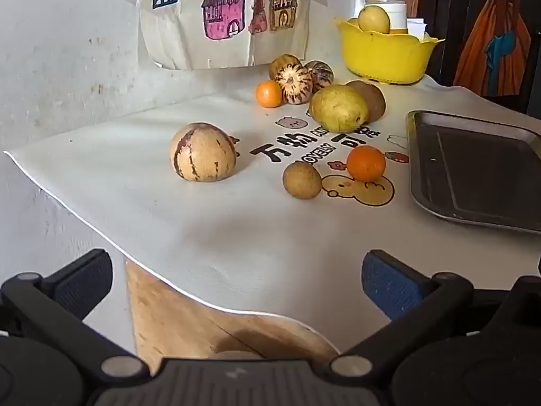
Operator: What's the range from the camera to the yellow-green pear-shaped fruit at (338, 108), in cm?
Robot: around 39.8 centimetres
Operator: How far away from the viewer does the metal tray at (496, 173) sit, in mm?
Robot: around 353 millimetres
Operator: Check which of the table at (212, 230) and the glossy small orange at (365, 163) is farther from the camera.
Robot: the glossy small orange
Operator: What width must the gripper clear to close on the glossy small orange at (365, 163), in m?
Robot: around 0.035 metres
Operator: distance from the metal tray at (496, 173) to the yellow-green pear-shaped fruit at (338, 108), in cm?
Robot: around 19.0 centimetres
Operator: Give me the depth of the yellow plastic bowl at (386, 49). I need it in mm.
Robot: around 623 millimetres
